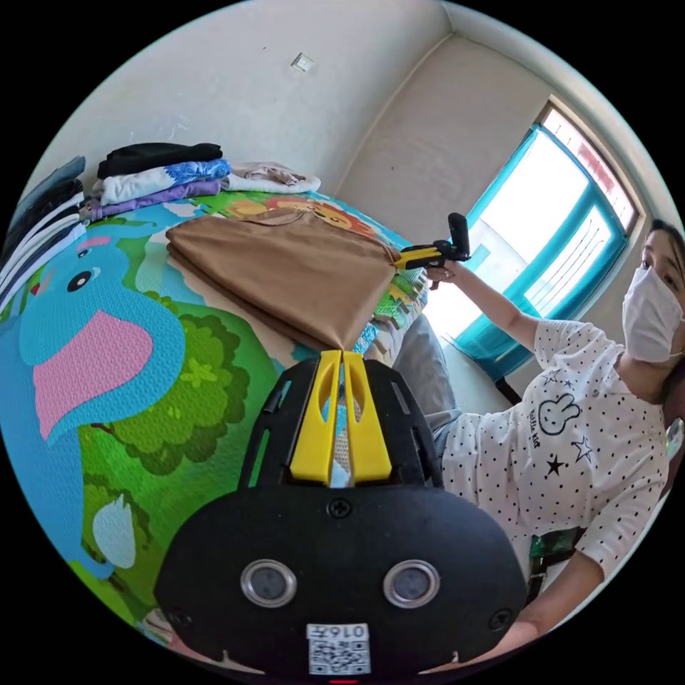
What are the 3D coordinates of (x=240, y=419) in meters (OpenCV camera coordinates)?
(-0.091, 0.062, 0.157)

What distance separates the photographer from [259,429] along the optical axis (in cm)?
7.3

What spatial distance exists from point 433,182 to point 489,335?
164.2 cm

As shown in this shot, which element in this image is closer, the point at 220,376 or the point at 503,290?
the point at 220,376

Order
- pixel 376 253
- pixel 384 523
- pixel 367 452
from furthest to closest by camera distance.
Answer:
pixel 376 253, pixel 367 452, pixel 384 523

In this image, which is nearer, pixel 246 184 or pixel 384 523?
pixel 384 523

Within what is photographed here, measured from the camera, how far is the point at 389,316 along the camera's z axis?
14.17 inches

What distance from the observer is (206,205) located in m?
0.38

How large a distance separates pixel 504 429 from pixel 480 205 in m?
1.90

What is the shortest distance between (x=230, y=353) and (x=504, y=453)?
0.46 meters

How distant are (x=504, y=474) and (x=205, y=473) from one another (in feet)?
1.40

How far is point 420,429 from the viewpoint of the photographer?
0.07 meters

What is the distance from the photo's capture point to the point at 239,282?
23.6cm

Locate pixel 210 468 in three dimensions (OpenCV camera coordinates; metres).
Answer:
(-0.105, 0.094, 0.121)

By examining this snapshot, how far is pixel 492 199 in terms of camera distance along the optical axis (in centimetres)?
117.6

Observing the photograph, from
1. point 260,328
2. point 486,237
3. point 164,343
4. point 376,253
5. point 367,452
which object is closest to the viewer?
point 367,452

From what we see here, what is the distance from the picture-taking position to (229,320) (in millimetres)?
211

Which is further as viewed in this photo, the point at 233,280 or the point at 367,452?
the point at 233,280

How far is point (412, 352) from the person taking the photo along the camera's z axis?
1.971 ft

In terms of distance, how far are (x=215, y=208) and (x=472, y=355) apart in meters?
2.53

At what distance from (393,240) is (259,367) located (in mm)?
768

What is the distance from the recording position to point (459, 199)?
1253 mm

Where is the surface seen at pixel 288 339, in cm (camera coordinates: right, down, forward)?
(-6.6, -1.1, 23.3)
